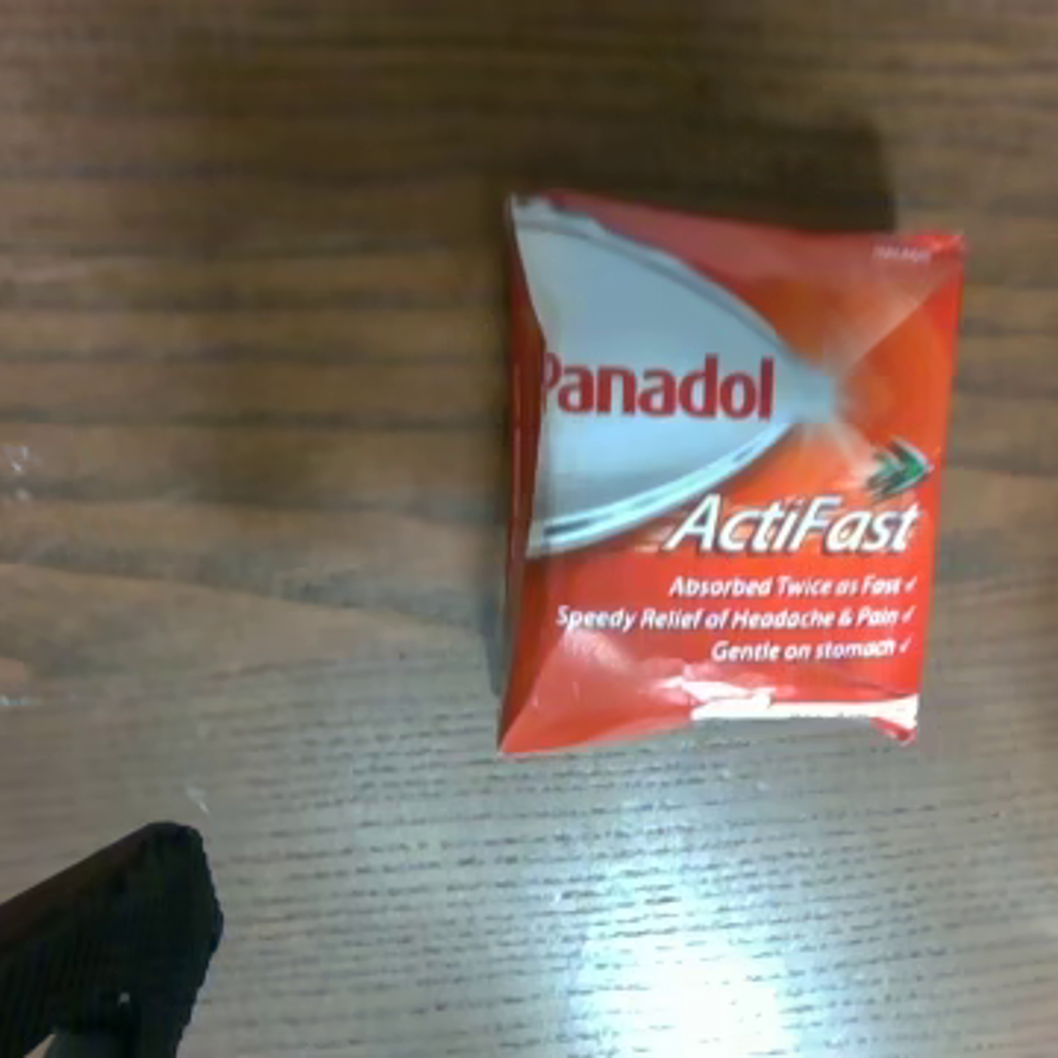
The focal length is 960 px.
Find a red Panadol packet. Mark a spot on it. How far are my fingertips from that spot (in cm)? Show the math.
Where the fingertips would meet: pixel (631, 868), depth ≈ 9.5 cm
Red Panadol packet: pixel (730, 348), depth ≈ 13.8 cm
Ahead = object depth − fingertip depth = 13.8 − 9.5 = 4.3 cm
Right of the fingertips ≈ 1.4 cm
Down from the fingertips ≈ -6.0 cm
Straight-line distance = √(ahead² + right² + down²) = √(4.3² + 1.4² + (-6.0)²) = 7.5 cm
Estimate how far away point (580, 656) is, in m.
0.143
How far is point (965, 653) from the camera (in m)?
0.190
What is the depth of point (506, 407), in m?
0.171
